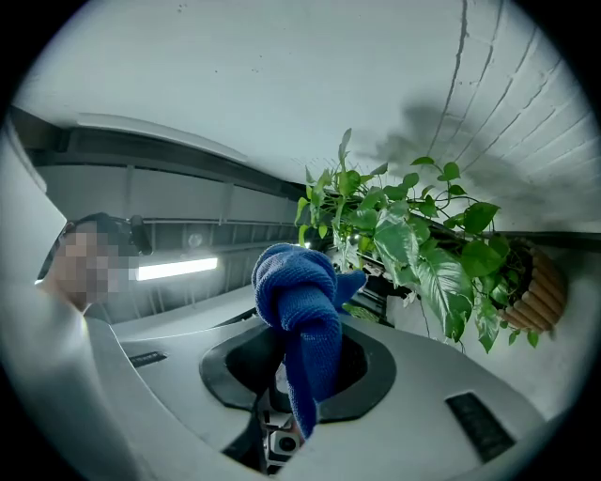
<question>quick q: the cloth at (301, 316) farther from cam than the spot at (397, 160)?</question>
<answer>No.</answer>
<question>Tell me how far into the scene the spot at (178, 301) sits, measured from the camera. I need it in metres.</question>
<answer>Around 2.005 metres.</answer>
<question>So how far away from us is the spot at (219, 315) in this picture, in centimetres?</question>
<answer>Around 229.7 centimetres.</answer>
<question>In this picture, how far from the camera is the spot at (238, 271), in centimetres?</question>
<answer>Around 300.2 centimetres.</answer>
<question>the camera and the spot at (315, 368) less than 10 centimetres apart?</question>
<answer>Yes.</answer>
